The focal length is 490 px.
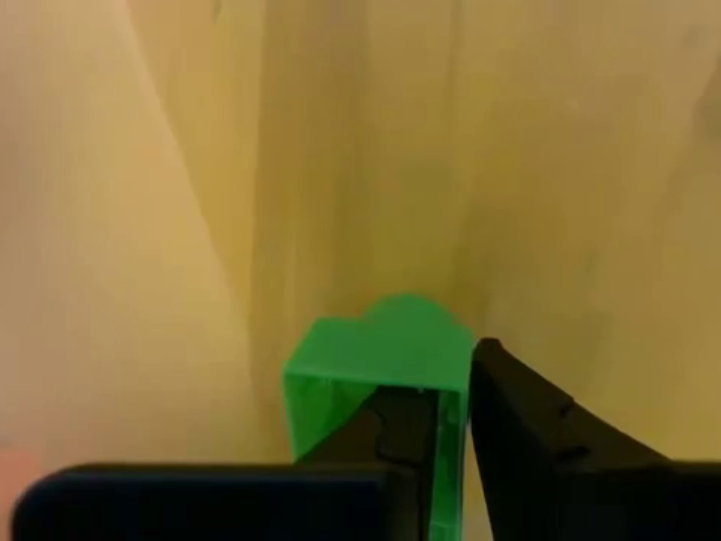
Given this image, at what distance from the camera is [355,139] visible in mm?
104

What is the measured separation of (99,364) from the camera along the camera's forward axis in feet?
0.438

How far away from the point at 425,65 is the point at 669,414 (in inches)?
4.61

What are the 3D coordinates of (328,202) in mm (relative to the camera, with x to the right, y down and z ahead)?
(-7, -15, 111)

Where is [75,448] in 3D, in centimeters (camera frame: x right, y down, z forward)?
(-8.1, 5.1, 14.6)

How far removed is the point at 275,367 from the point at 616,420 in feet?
0.320

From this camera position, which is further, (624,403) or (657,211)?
(624,403)

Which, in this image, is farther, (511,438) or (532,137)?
(532,137)

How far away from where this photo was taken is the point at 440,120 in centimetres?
10.2

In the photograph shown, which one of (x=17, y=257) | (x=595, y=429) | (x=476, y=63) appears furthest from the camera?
(x=17, y=257)

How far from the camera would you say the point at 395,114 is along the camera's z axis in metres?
0.102

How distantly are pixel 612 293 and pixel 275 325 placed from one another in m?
0.085

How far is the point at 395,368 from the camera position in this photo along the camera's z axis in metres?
0.087

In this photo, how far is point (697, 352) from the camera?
122 millimetres

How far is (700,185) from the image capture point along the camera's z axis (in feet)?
0.340

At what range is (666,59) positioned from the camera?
9.4cm

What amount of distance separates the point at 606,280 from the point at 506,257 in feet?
0.086
